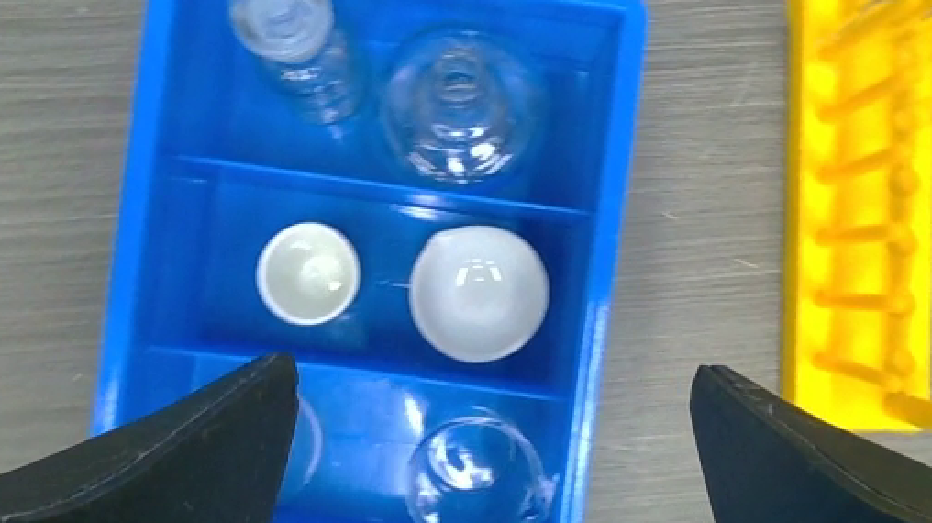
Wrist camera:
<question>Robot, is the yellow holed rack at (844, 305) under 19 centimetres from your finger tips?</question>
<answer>no</answer>
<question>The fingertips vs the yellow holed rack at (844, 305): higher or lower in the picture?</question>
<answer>lower</answer>
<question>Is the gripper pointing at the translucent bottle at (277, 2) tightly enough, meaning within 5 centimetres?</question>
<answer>no</answer>
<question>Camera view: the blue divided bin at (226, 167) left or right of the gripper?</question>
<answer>left</answer>
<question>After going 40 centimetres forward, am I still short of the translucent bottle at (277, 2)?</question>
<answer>no</answer>
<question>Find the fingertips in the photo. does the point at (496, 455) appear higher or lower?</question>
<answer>lower</answer>
